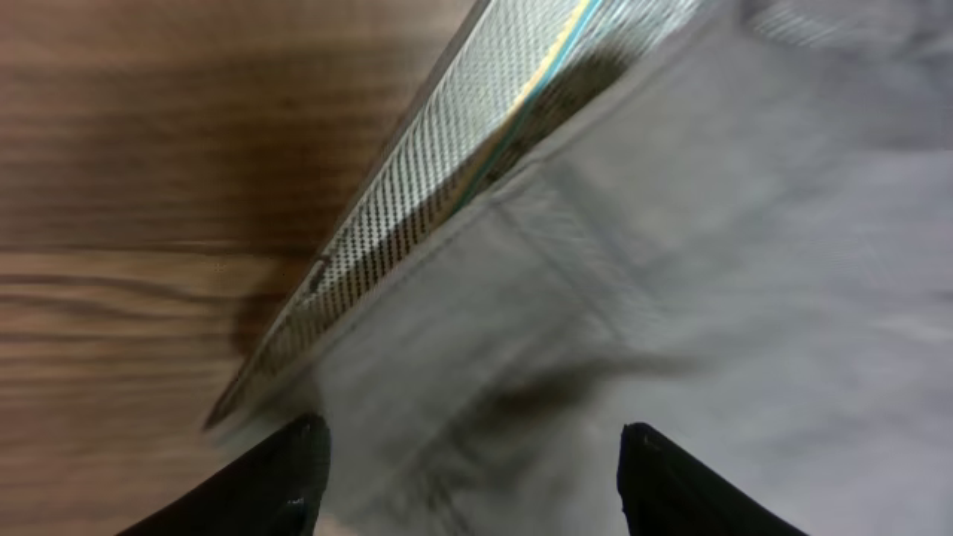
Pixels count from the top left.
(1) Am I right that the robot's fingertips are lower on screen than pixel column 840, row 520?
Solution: No
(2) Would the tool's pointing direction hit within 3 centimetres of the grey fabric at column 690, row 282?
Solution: No
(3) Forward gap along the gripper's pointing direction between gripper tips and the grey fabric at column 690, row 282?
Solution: 2 inches
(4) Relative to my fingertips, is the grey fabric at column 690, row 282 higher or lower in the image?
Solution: Higher
